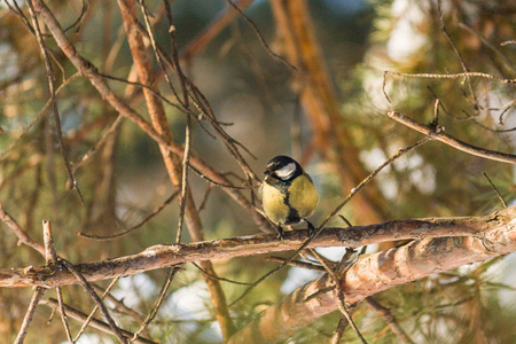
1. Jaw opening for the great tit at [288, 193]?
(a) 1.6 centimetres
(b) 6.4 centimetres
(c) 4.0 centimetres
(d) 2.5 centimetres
b
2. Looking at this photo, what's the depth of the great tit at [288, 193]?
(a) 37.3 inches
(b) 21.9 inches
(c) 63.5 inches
a
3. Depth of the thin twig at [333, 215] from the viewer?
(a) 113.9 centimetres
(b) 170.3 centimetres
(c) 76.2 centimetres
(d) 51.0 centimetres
c
